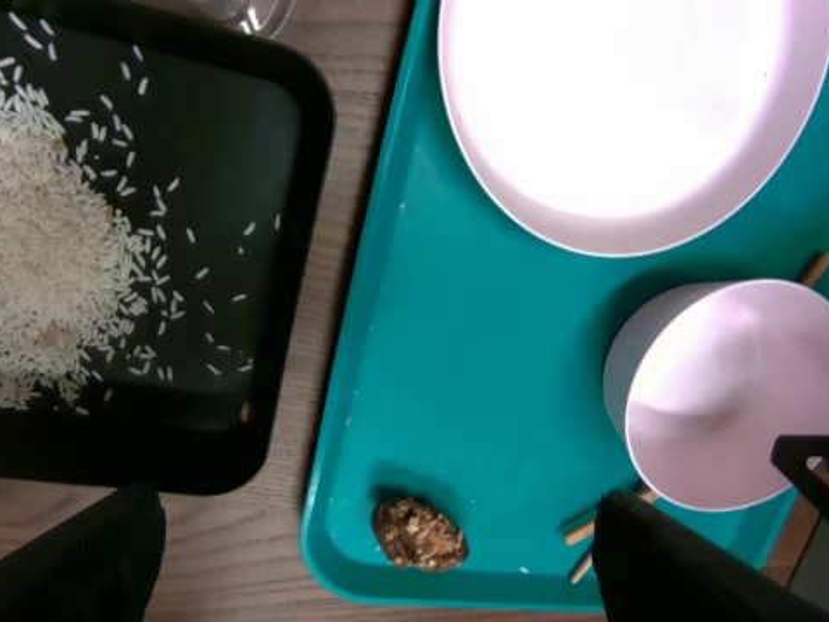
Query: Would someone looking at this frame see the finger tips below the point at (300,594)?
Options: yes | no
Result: no
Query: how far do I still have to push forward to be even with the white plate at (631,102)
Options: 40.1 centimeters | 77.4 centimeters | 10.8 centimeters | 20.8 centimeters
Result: 20.8 centimeters
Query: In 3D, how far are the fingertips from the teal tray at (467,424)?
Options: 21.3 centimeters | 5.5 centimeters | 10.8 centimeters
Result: 21.3 centimeters
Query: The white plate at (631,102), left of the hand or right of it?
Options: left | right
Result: right
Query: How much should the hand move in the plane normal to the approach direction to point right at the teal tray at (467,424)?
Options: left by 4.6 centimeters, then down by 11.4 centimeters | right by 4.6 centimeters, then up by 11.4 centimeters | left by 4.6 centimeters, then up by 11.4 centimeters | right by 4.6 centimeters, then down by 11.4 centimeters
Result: right by 4.6 centimeters, then down by 11.4 centimeters
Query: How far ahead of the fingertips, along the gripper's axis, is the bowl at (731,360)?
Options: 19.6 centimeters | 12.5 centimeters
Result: 19.6 centimeters
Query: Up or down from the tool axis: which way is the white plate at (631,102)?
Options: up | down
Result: up
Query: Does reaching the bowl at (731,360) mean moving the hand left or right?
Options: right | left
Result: right
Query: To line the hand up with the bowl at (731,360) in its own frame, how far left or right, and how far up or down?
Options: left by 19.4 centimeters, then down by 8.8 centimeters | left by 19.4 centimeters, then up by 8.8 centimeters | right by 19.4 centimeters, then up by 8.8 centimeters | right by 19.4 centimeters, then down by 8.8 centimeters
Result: right by 19.4 centimeters, then down by 8.8 centimeters
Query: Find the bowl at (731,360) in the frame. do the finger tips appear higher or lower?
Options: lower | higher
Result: lower
